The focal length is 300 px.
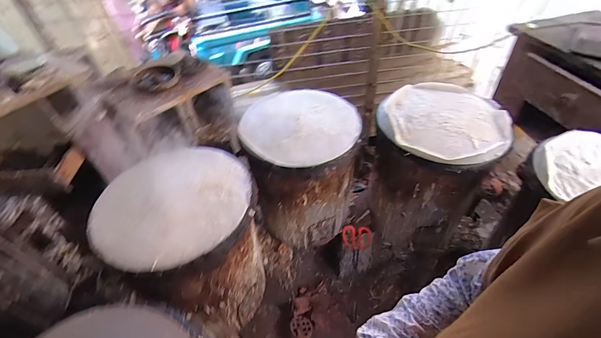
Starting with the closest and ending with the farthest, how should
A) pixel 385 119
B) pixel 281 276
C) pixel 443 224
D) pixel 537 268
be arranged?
pixel 537 268, pixel 385 119, pixel 443 224, pixel 281 276

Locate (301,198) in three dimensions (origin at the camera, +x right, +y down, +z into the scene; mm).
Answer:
(2, 90, 937)

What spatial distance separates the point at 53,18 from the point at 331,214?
4.794ft

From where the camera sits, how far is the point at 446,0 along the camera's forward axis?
4.916 ft

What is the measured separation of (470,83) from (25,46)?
2.31m

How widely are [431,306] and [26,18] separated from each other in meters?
1.66

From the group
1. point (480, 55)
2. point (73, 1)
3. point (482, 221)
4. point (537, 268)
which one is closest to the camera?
point (537, 268)

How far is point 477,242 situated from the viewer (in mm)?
1167

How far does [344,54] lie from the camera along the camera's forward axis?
1524 millimetres

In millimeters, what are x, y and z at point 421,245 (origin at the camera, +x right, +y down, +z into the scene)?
(447, 281, 1116)

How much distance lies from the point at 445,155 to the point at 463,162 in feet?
0.16

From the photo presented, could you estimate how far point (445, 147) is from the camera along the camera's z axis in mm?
838

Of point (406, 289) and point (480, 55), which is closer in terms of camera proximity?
point (406, 289)

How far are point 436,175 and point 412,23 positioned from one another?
0.98m

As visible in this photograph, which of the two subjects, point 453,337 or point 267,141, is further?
point 267,141

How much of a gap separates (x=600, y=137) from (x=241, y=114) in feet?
3.41

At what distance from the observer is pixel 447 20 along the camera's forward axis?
1.54 metres

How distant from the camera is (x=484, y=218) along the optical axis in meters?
1.51

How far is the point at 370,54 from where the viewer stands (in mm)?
1519

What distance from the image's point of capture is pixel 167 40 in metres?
2.12

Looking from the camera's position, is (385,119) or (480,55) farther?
(480,55)

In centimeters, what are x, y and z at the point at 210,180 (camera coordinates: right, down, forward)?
(-22.3, 2.9, 75.5)

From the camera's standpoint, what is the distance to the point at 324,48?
4.948 ft
